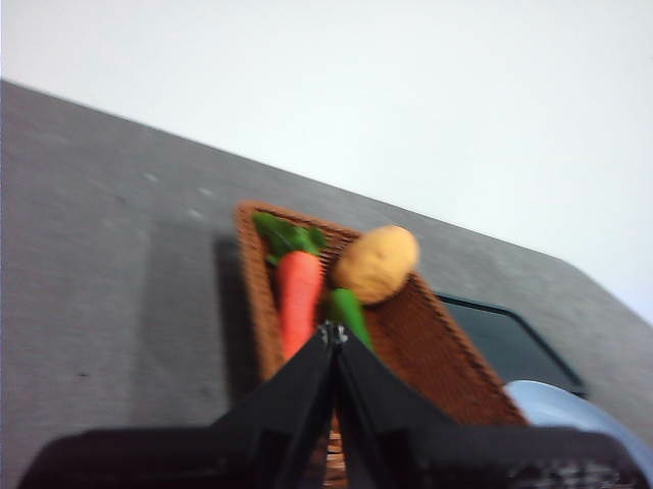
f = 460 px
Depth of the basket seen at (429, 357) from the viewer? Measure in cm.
39.7 centimeters, roughly.
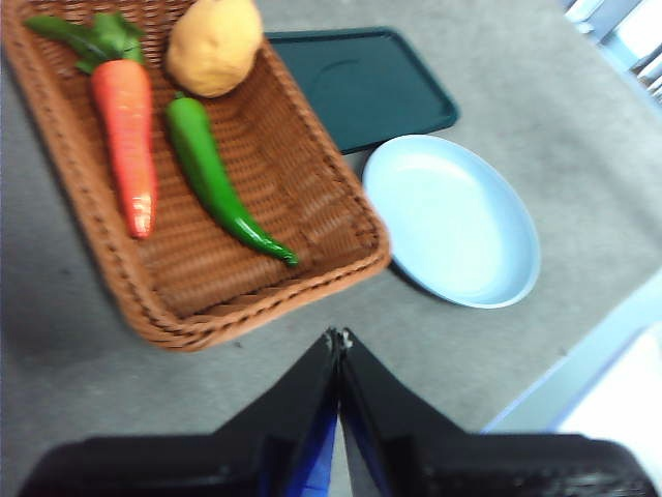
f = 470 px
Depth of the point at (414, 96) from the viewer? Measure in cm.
57.0 centimeters, roughly.
